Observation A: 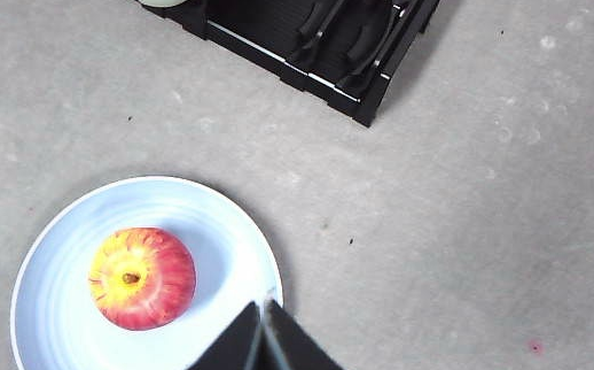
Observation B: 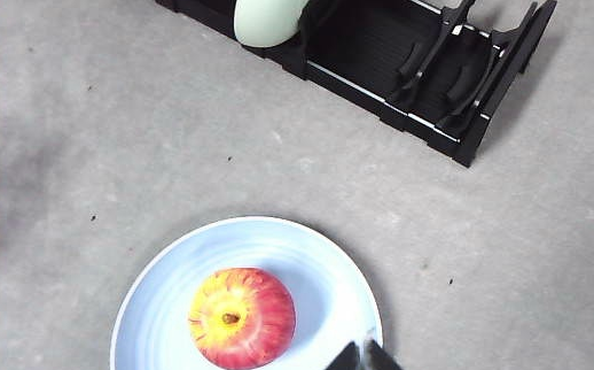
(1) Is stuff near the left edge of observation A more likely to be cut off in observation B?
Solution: no
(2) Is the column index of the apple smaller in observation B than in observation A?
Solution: no
